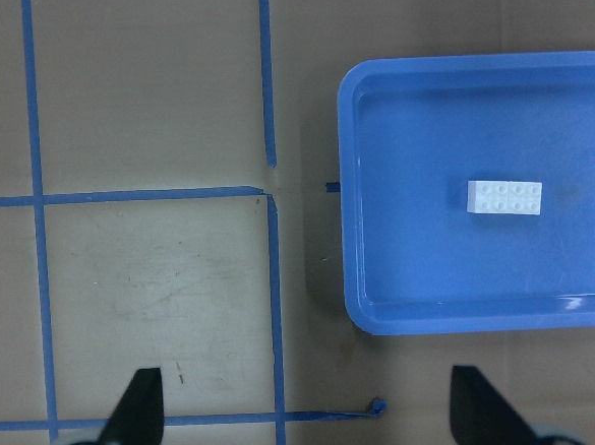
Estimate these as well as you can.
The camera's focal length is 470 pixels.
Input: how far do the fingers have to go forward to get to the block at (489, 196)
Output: 30.9 centimeters
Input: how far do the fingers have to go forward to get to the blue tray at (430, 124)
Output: 33.3 centimeters
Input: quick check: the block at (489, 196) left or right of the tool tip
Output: right
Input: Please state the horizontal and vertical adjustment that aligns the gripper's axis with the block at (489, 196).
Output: 19.8 centimeters right, 2.9 centimeters up
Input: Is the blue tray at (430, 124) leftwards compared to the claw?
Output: no
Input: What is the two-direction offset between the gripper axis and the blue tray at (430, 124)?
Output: 14.6 centimeters right, 10.1 centimeters up
